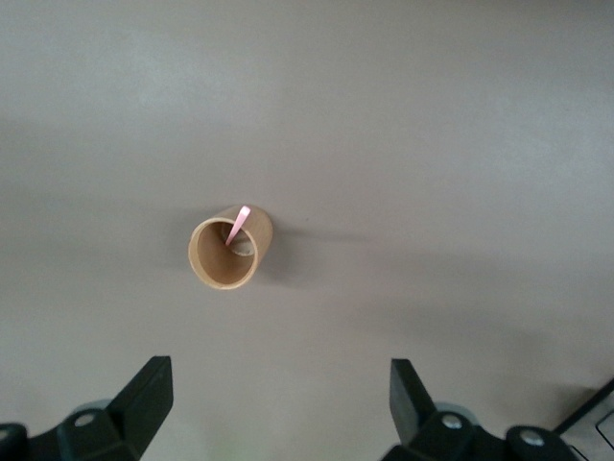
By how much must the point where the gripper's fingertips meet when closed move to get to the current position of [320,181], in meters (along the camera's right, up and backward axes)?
(0.027, 0.130, -0.352)

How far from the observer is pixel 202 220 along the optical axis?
53.3 cm

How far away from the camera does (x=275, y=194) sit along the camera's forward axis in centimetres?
52.2

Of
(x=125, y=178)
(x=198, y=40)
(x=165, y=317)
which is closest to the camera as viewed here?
(x=198, y=40)

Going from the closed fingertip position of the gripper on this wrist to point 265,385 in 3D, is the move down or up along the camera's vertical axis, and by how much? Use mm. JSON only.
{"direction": "down", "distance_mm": 184}

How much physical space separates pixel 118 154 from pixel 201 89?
149mm

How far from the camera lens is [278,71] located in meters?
0.487

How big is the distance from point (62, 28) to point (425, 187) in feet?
1.732

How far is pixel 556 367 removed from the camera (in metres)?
0.565

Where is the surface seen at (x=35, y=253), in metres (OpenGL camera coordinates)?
(-0.412, -0.032, -0.552)

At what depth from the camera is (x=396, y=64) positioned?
481mm

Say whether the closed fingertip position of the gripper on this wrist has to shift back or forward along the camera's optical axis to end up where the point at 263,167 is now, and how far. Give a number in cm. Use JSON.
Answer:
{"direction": "forward", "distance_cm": 35.1}

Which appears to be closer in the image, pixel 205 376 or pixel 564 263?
pixel 564 263

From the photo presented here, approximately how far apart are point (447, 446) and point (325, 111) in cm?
45.6

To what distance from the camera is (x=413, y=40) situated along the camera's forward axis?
474mm

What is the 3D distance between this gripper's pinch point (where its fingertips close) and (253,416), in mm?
504

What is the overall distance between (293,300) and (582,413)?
0.486 meters

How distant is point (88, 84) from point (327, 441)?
2.113 ft

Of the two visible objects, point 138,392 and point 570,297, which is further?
point 570,297

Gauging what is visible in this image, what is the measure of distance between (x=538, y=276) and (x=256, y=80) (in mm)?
484

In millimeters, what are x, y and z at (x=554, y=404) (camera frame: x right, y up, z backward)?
(385, -272, -578)

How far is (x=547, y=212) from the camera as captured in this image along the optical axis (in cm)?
51.5

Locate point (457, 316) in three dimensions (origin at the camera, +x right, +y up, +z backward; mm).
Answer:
(221, -126, -552)

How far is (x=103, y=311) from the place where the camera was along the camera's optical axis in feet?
1.865

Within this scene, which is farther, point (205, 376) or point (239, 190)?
point (205, 376)

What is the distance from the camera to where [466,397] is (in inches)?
22.83

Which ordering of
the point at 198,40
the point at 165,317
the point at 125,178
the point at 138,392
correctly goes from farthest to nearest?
the point at 165,317
the point at 125,178
the point at 198,40
the point at 138,392
